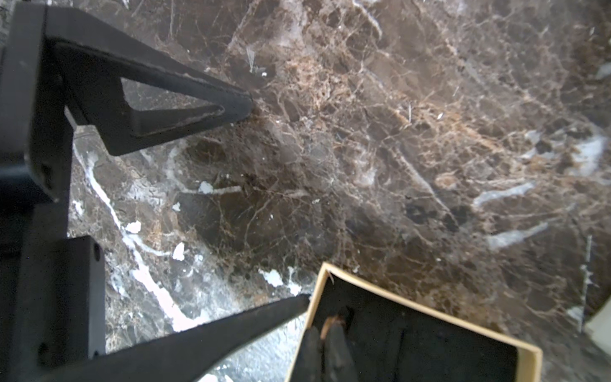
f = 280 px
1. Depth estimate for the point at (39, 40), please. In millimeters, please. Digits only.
98
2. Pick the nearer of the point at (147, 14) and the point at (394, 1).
point at (394, 1)
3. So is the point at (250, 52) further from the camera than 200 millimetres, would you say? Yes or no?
no
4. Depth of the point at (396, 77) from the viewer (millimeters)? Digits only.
133
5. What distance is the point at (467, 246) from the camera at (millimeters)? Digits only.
118
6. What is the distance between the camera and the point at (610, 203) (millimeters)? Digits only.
101
